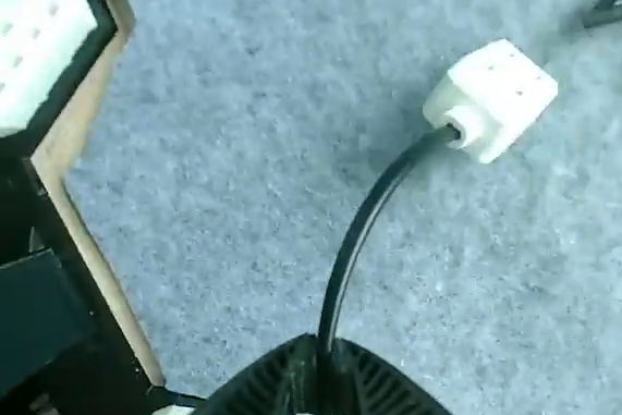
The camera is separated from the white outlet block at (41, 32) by 16 cm.
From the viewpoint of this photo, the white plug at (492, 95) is 15 cm away.
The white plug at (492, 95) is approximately 3 cm in width.
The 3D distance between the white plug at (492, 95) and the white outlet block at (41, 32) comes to 14 cm.
